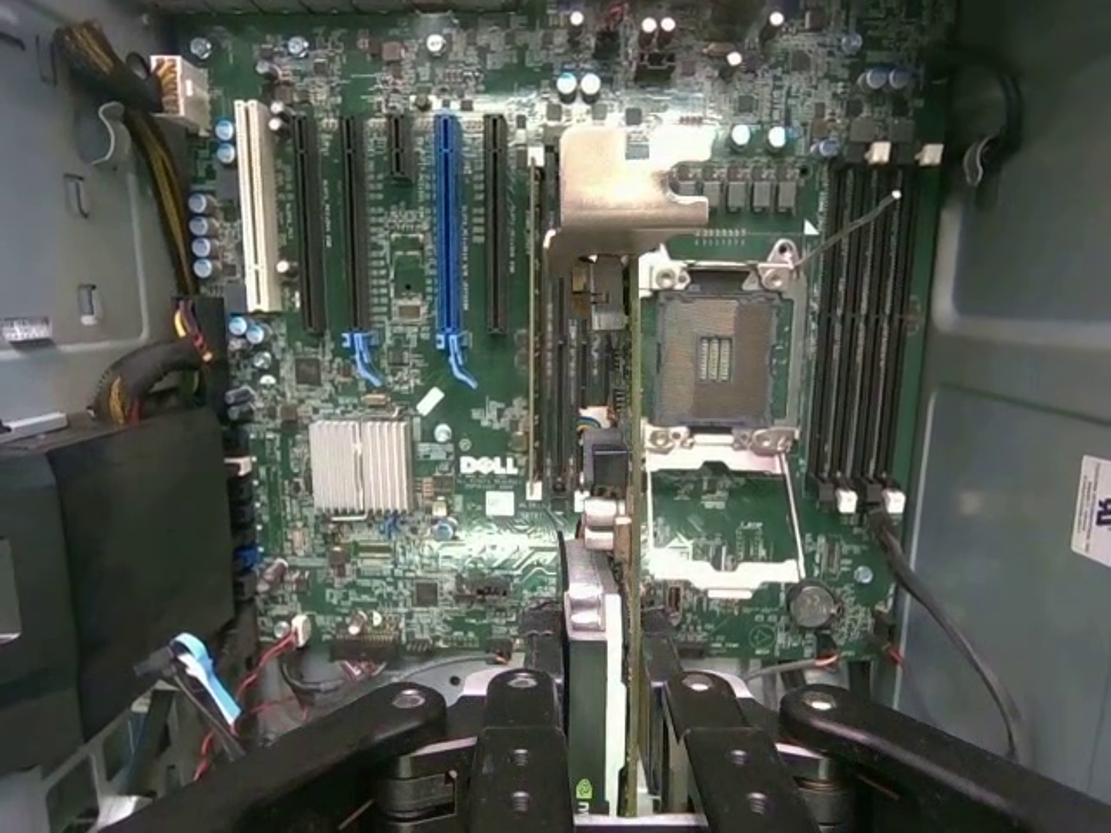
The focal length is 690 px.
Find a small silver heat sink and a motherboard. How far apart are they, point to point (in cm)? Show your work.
Small silver heat sink: at (363, 465), depth ≈ 31.0 cm
Motherboard: at (519, 346), depth ≈ 30.2 cm
Difference across the image ≈ 8.9 cm
Depth difference = 31.0 - 30.2 = 0.8 cm
Total distance = √(difference across the image² + depth difference²) = √(8.9² + 0.8²) = 8.9 cm
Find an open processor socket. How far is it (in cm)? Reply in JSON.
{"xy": [716, 356], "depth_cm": 29.8}
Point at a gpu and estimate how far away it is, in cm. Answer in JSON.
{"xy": [591, 660], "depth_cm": 12.5}
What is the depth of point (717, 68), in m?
0.28
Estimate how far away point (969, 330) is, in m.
0.27
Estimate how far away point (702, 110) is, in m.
0.28
